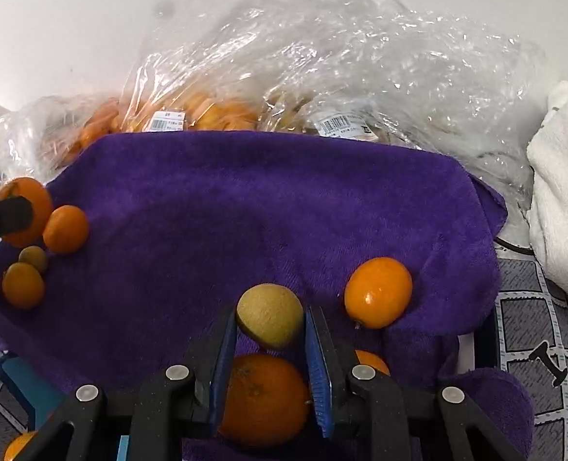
Prompt: Depth estimate for the yellow-green fruit near (270,315), please. No need to be exact.
Response: around 108 mm

Prompt: Depth estimate for the spot at pixel (171,341), please. No need to be exact.
Response: around 143 mm

Prompt: Depth estimate for the spot at pixel (396,89), please. No need to be exact.
Response: around 245 mm

Prompt: Depth estimate for the spot at pixel (390,163), please. No need to be exact.
Response: around 198 mm

Prompt: Depth estimate for the spot at pixel (154,209), please. No need to be exact.
Response: around 218 mm

Prompt: Depth estimate for the spot at pixel (314,256), please. No need to be exact.
Response: around 176 mm

Prompt: The spot at pixel (265,197): more than 500 mm from the lens or not?
Response: nope

Prompt: how far away is the spot at pixel (258,149) from the camera in this shot
No need to be exact.
Response: around 224 mm

